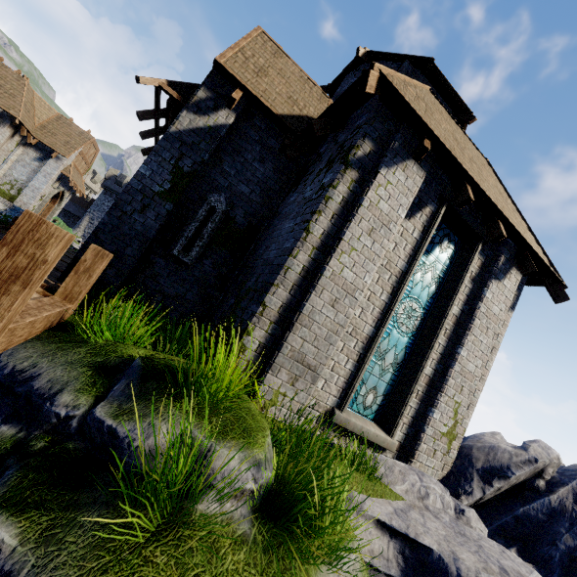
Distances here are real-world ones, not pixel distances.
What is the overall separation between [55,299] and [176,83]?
5724mm

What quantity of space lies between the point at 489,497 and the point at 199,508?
294 inches

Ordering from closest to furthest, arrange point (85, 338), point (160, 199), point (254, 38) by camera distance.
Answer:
point (85, 338), point (160, 199), point (254, 38)

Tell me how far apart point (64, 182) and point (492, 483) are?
35.5 m

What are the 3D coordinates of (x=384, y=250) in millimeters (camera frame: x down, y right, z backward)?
(-707, 1827, -5856)

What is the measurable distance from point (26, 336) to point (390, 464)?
583 centimetres

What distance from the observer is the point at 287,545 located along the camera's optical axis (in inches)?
103

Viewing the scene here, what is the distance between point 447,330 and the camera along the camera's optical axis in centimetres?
689

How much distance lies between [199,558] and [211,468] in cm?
61

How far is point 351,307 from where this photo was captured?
18.4 ft

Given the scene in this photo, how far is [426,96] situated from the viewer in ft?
25.2

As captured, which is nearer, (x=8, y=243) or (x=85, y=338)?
(x=8, y=243)

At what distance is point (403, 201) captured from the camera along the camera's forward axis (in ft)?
19.7

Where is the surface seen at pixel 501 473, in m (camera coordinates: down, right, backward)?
(4.15, 4.77, -6.85)

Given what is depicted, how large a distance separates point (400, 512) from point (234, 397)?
315 cm

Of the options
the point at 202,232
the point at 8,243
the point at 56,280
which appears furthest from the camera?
the point at 202,232

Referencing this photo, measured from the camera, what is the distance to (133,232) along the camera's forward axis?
22.6 ft

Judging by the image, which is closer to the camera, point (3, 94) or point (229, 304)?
point (229, 304)

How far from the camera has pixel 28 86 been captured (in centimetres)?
2455

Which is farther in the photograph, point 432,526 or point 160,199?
point 160,199

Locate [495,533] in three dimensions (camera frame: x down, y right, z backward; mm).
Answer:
(5225, 4421, -6520)

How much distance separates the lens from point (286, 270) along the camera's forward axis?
17.4 ft

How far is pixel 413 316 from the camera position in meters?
6.71
